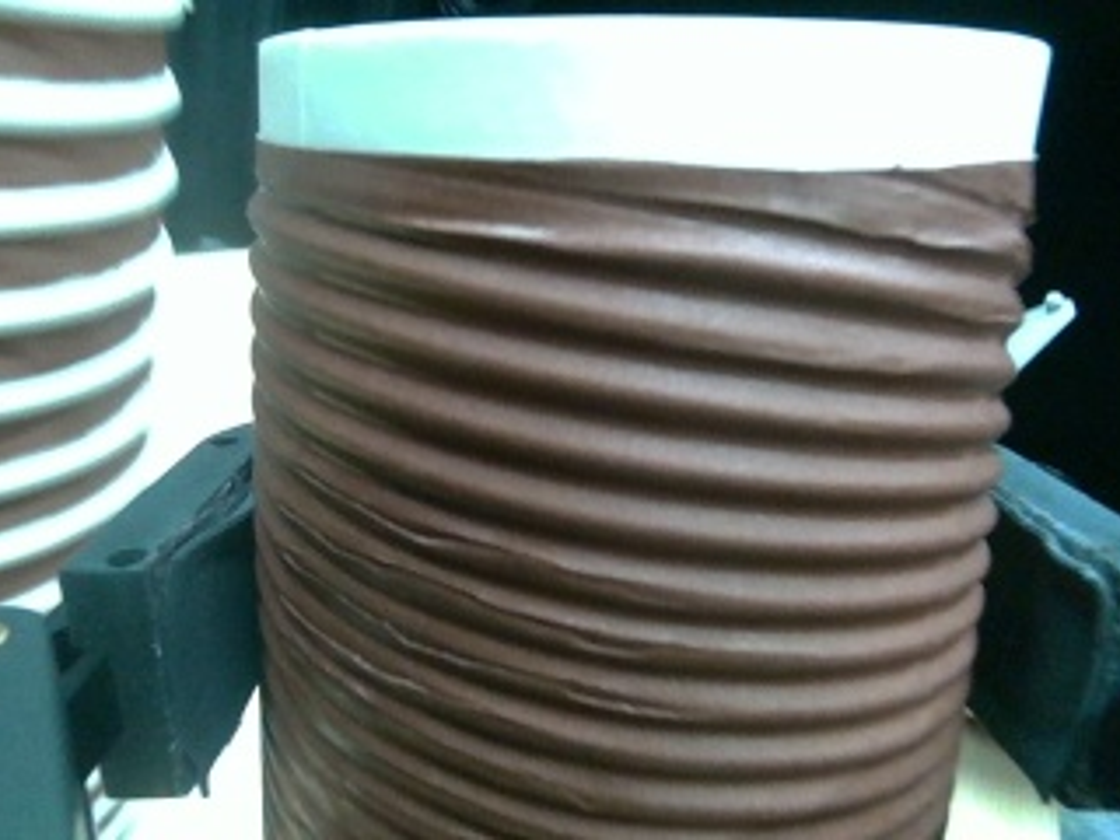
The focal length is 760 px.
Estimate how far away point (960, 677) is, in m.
0.064
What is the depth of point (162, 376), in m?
0.414
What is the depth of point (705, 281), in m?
0.049
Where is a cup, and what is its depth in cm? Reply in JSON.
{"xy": [638, 474], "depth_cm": 5.1}
